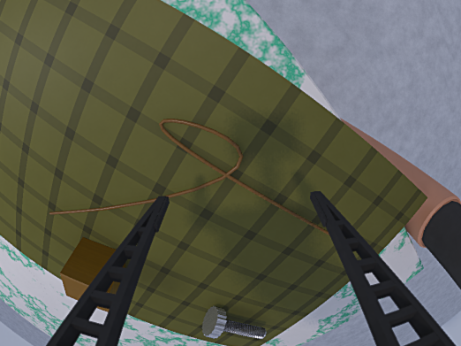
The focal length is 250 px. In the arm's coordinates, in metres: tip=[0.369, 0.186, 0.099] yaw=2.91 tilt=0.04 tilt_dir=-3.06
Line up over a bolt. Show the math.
Bolt: pixel (218, 321)
Spot straight below the gripper: (234, 142)
Gap right in the image ~ -0.032 m
Gap up in the image ~ -0.238 m
Image right, in the arm's axes = (cos(yaw), sin(yaw)) = (cos(2.91), sin(2.91)) = (-0.973, 0.230)
Image up, in the arm's axes = (-sin(yaw), cos(yaw)) = (-0.230, -0.973)
Move = gap right * image right + gap up * image up = -0.032 * (-0.973, 0.230) + (-0.238) * (-0.230, -0.973) = (0.086, 0.224) m
Goal = tip + move = (0.369, 0.186) + (0.086, 0.224) = (0.455, 0.410) m
Distance to move = sqrt(0.086**2 + 0.224**2) = 0.240 m
Lined up already (within 0.02 m)? 0.240 >= 0.02, so no
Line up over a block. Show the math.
Block: pixel (86, 268)
Spot straight below the gripper: (234, 142)
Gap right in the image ~ -0.170 m
Gap up in the image ~ -0.124 m
Image right, in the arm's axes = (cos(yaw), sin(yaw)) = (cos(2.91), sin(2.91)) = (-0.973, 0.230)
Image up, in the arm's axes = (-sin(yaw), cos(yaw)) = (-0.230, -0.973)
Move = gap right * image right + gap up * image up = -0.170 * (-0.973, 0.230) + (-0.124) * (-0.230, -0.973) = (0.194, 0.082) m
Goal = tip + move = (0.369, 0.186) + (0.194, 0.082) = (0.563, 0.268) m
Distance to move = sqrt(0.194**2 + 0.082**2) = 0.211 m
Lined up already (within 0.02 m)? 0.211 >= 0.02, so no
